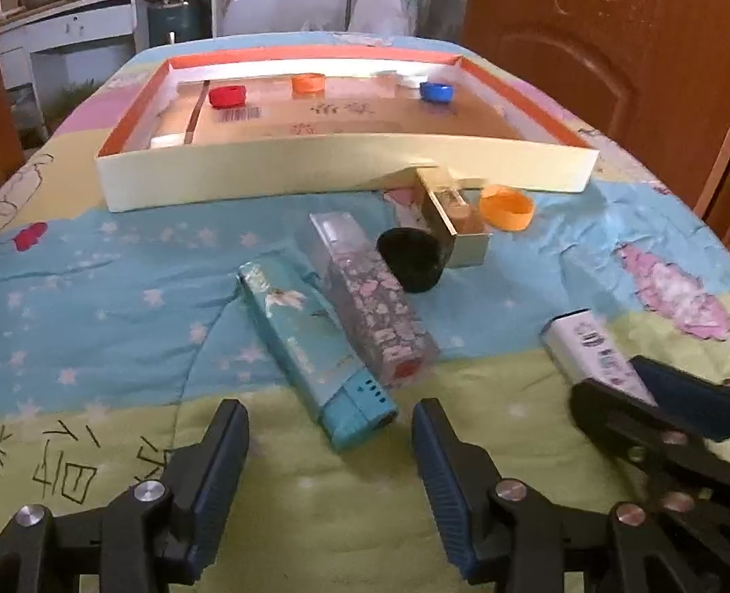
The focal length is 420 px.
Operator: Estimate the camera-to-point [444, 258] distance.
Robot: 6.8 in
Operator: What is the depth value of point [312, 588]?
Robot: 3.5 in
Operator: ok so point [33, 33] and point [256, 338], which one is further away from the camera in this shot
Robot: point [33, 33]
